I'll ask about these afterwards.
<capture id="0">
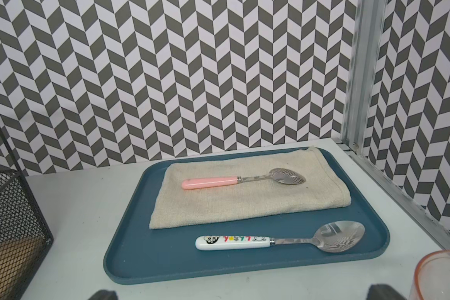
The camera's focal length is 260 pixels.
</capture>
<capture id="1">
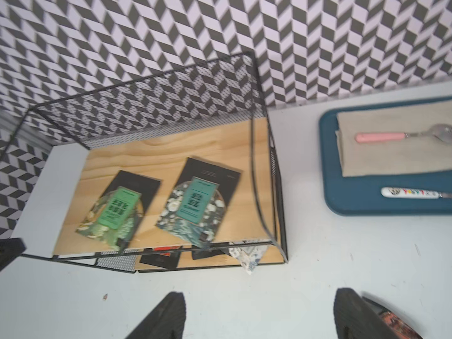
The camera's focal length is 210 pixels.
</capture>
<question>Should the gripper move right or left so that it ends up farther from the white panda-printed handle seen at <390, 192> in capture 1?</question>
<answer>left</answer>
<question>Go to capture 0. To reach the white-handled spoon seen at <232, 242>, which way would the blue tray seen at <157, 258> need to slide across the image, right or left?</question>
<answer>right</answer>
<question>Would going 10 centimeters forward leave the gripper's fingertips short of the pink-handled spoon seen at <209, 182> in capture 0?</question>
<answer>Yes.</answer>
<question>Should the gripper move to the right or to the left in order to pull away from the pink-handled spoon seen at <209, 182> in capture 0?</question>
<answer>right</answer>
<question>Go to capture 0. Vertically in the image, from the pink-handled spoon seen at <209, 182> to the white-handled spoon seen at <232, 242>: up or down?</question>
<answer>down</answer>
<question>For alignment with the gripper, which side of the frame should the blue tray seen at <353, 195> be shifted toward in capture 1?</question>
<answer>left</answer>
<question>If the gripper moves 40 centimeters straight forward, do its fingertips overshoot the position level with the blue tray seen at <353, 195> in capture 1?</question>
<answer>Yes.</answer>
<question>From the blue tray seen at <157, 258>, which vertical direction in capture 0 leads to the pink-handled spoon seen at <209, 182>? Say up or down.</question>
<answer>up</answer>
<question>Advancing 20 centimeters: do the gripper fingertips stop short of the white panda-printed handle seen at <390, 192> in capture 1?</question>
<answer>Yes.</answer>
